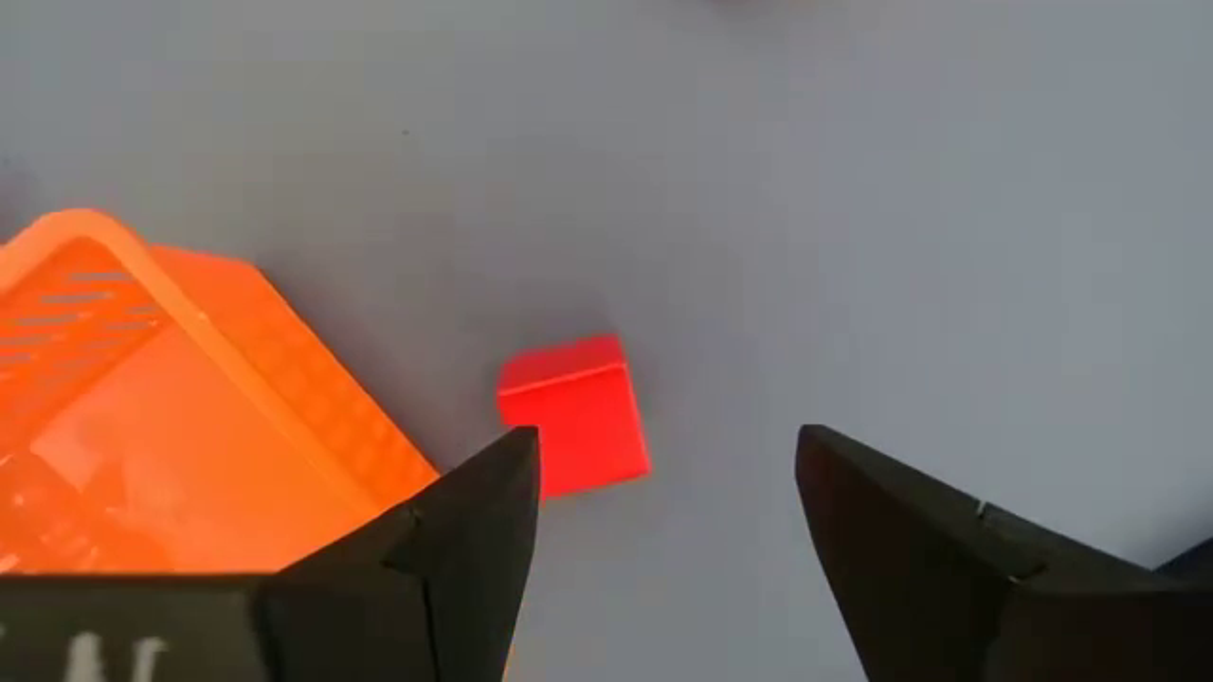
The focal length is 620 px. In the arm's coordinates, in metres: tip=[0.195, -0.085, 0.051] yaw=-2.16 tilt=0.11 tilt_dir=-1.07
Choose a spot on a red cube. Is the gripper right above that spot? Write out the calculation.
Red cube: pixel (573, 412)
Where the gripper would land: (635, 359)
Gap right in the image ≈ -0.017 m
Gap up in the image ≈ -0.004 m
Image right, in the arm's axes = (cos(yaw), sin(yaw)) = (cos(-2.16), sin(-2.16)) = (-0.556, -0.831)
Image up, in the arm's axes = (-sin(yaw), cos(yaw)) = (0.831, -0.556)
Move = gap right × image right + gap up × image up = -0.017 × (-0.556, -0.831) + (-0.004) × (0.831, -0.556) = (0.006, 0.016) m
Goal = tip + move = (0.195, -0.085) + (0.006, 0.016) = (0.201, -0.069) m
Distance to move = √(0.006² + 0.016²) = 0.017 m
Lined up (within 0.02 m)? 0.017 < 0.02, so yes
